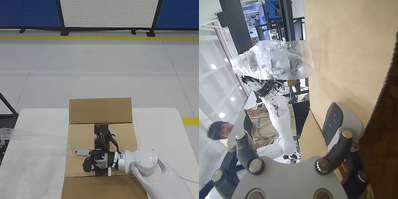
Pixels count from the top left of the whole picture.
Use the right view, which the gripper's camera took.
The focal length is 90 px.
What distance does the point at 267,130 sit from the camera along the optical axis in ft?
2.790

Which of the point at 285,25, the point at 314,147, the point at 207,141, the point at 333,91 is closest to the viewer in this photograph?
the point at 333,91

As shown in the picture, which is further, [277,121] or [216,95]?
[216,95]

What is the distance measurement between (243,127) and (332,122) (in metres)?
0.087

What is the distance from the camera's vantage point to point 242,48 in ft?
1.798

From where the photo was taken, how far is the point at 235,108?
440.8 cm

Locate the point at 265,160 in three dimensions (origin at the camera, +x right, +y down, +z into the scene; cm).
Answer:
(-2.3, 4.3, 6.2)

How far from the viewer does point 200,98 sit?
278.9 centimetres

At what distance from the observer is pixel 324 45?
0.094 m

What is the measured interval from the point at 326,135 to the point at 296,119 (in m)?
0.762

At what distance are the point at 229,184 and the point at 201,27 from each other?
5052 millimetres

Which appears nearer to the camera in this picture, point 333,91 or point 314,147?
point 333,91

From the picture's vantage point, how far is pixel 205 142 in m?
2.839

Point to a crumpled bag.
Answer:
(272, 60)

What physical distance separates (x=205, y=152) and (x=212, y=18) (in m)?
4.301

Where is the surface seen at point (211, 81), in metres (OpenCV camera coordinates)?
(-3.426, -0.712, 3.304)

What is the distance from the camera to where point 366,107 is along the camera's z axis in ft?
0.229

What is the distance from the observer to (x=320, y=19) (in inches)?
3.38
